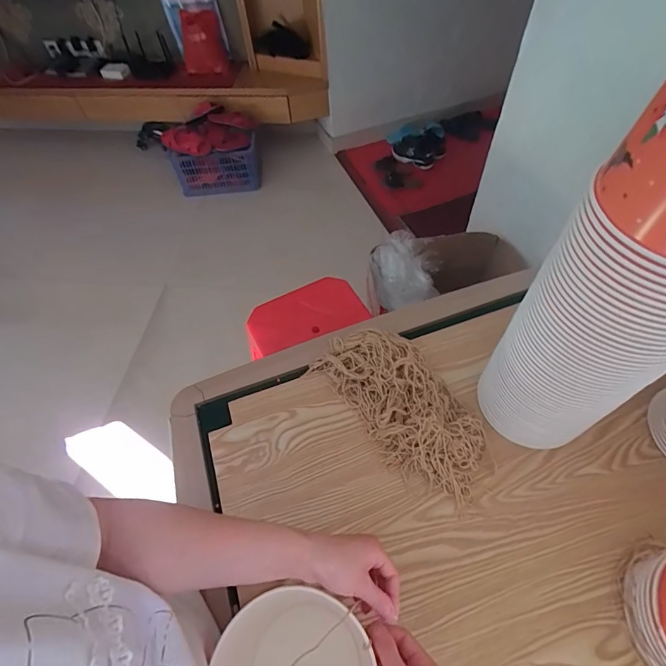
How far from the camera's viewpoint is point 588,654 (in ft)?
1.565

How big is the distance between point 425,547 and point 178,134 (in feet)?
7.680

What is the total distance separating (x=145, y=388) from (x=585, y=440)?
6.050ft

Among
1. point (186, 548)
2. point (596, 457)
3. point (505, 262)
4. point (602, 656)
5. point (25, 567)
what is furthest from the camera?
point (505, 262)

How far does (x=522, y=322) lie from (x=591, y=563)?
33.5 centimetres

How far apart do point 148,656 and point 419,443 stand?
39.3cm

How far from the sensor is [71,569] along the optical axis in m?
0.272

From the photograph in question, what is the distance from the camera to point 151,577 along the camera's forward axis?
0.364 metres

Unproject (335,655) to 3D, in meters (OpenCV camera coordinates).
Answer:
(0.004, 0.397, 0.490)

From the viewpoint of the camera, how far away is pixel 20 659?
21.0 cm

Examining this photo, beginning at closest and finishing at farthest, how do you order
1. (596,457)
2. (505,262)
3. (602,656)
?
(602,656), (596,457), (505,262)

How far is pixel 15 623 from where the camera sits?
217mm

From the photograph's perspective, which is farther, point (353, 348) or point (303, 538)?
point (353, 348)

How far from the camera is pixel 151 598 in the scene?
1.177 feet

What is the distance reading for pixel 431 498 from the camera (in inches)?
22.88

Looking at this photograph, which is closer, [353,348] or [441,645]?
[441,645]

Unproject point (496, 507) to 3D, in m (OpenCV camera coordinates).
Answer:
(0.234, 0.251, 0.570)

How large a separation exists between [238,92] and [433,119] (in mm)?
1091

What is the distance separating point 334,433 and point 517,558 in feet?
0.993

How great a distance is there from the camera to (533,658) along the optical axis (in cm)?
47.7

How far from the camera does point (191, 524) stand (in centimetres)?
39.2

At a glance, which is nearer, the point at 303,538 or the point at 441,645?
the point at 303,538

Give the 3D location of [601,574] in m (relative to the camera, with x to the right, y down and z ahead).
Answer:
(0.350, 0.316, 0.519)
